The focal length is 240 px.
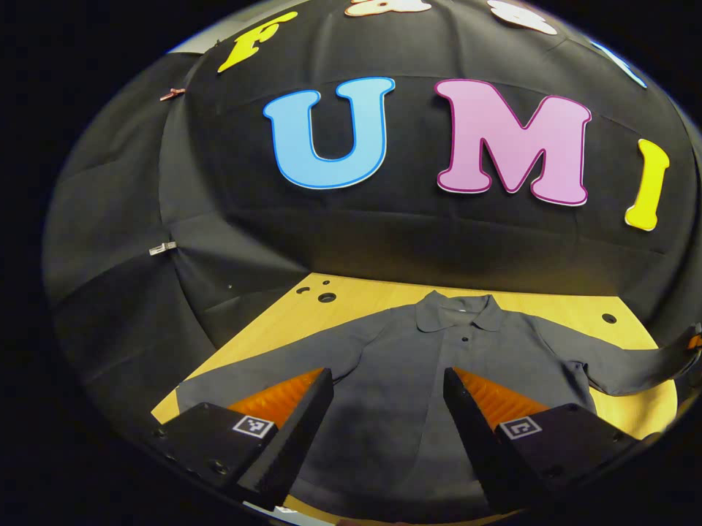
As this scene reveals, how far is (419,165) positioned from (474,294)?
0.416 m

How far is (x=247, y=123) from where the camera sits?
1.718 ft

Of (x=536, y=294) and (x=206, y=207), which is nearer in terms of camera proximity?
(x=536, y=294)

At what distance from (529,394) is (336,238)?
610mm

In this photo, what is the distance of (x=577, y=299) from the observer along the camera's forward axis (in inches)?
17.57

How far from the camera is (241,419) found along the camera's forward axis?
0.247 feet

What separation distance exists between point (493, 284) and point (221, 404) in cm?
72.0

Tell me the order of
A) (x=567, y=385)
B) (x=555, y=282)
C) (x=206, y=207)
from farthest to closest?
(x=206, y=207) → (x=555, y=282) → (x=567, y=385)

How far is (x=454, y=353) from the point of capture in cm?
39.3

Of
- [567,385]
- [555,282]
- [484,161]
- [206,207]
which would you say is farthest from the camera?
[206,207]

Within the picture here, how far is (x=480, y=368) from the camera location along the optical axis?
1.093 feet

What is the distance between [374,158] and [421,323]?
0.431 metres

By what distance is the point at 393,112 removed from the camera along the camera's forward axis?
394mm

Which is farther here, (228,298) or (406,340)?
(228,298)

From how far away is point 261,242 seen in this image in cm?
76.0

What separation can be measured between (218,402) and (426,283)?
62.5cm

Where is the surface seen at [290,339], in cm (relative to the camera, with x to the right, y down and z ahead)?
(-14.5, 19.7, 50.5)

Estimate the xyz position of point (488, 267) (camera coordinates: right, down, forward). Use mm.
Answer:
(350, 10, 524)

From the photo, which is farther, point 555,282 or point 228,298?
point 228,298

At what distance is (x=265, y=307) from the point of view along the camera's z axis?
835 mm

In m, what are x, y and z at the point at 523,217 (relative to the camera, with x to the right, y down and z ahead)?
(0.374, -0.120, 0.404)

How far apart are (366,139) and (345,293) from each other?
467 millimetres

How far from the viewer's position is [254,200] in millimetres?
661
